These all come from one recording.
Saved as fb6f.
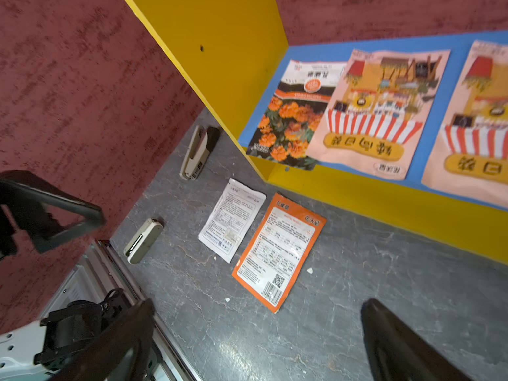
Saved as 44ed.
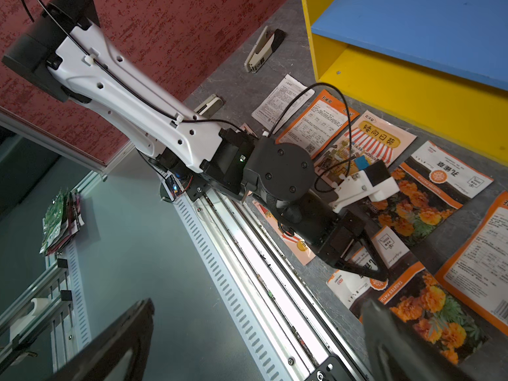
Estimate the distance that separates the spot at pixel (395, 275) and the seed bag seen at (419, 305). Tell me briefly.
About 44 millimeters, straight-line.
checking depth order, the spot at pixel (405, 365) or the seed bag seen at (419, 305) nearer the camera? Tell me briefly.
The spot at pixel (405, 365) is the nearer one.
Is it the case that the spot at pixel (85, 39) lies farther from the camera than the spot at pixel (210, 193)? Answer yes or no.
no
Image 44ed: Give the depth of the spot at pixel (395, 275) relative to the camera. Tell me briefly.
297 millimeters, roughly.
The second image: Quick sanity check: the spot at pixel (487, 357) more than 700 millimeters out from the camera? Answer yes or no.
no
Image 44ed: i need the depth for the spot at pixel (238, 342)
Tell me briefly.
The depth is 419 millimeters.
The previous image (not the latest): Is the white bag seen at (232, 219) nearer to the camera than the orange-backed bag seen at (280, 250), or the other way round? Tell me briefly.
The orange-backed bag, it seems.
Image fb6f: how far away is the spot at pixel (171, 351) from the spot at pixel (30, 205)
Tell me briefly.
Best guess: 355 millimeters.
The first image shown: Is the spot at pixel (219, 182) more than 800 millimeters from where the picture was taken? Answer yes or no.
no
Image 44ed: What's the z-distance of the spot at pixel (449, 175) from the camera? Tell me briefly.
Approximately 383 millimeters.
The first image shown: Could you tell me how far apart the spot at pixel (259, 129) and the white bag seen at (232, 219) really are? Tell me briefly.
approx 200 millimeters
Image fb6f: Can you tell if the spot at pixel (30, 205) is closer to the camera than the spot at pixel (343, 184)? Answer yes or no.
yes
